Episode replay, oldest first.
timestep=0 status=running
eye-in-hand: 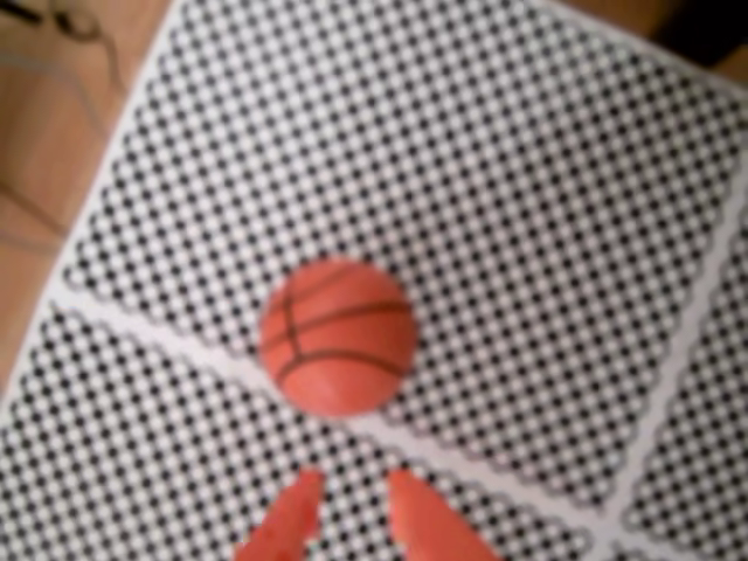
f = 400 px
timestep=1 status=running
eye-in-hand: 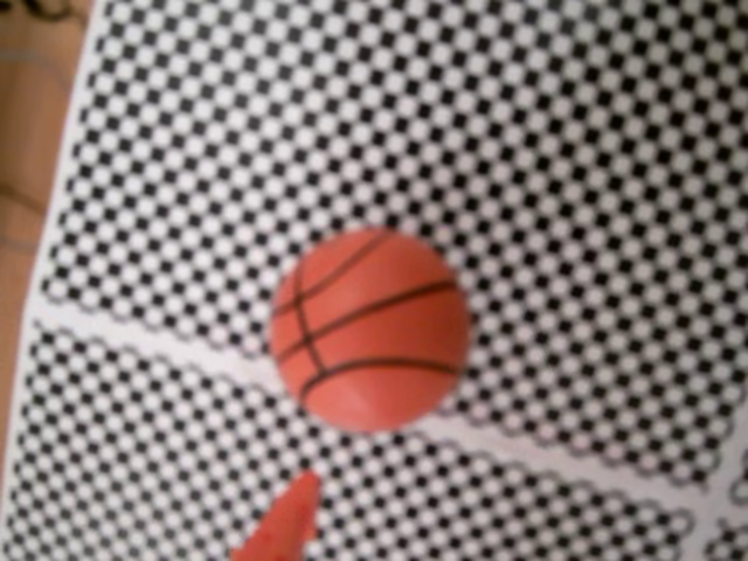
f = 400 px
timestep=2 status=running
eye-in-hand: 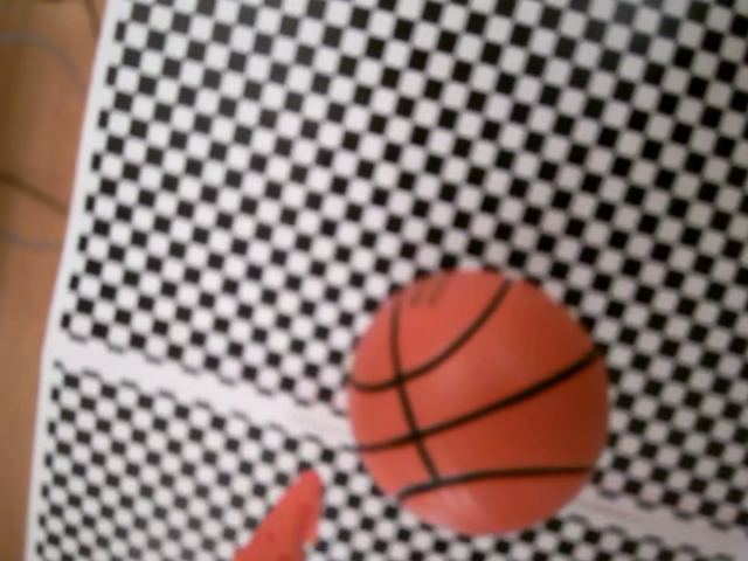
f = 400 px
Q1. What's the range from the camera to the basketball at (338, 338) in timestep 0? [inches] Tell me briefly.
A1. 4.9 in, roughly.

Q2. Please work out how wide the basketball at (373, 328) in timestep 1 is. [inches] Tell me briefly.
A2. Around 2.0 in, I'd say.

